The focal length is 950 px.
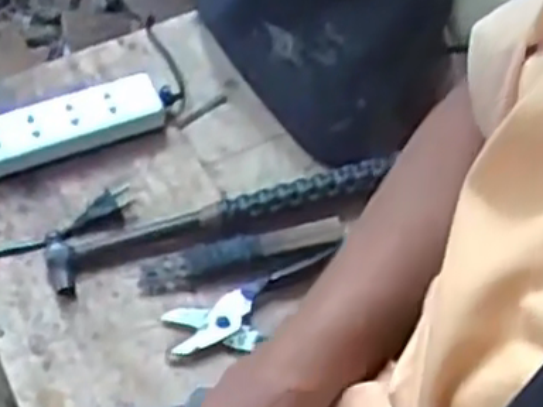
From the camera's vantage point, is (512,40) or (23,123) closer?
(512,40)

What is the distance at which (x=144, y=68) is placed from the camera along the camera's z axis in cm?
85.5

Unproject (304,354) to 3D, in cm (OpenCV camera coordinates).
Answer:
(1.4, 6.6, 41.7)

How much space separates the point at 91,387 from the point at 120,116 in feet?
0.756

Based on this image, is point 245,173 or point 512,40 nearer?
point 512,40

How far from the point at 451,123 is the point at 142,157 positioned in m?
0.381

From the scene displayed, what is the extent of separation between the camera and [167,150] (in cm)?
81.2

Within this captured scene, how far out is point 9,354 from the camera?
2.313 ft

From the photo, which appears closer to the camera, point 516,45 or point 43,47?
point 516,45

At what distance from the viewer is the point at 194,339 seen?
0.717m

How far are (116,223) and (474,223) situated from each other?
46.6 cm

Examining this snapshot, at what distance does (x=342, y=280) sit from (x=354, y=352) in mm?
37

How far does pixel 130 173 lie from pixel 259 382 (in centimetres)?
41.1

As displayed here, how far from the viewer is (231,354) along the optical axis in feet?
2.339

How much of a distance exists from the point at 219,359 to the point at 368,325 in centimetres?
29.4

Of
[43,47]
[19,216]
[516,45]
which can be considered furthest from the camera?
[43,47]

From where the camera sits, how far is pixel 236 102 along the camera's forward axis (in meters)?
0.860

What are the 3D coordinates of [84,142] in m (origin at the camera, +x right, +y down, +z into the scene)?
(-0.157, -0.052, 0.789)

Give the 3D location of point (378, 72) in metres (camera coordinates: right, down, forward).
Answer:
(0.086, -0.106, 0.780)

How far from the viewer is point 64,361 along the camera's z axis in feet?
2.308

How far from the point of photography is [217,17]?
0.800 m

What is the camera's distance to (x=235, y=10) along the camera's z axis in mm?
795

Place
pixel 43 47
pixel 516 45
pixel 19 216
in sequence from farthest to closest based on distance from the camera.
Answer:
pixel 43 47 > pixel 19 216 > pixel 516 45
